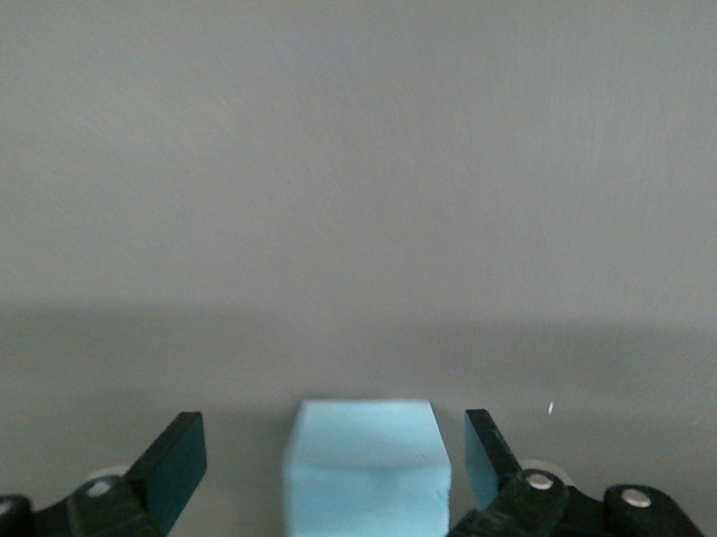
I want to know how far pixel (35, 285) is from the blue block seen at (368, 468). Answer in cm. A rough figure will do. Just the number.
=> 18
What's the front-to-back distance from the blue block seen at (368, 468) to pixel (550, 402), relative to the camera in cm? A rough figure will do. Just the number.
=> 5
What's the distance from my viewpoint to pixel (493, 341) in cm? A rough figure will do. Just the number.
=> 22
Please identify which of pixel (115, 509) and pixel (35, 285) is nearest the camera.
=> pixel (115, 509)
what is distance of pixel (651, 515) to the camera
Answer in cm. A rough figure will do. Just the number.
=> 9
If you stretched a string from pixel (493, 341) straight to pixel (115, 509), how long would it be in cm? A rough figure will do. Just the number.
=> 17
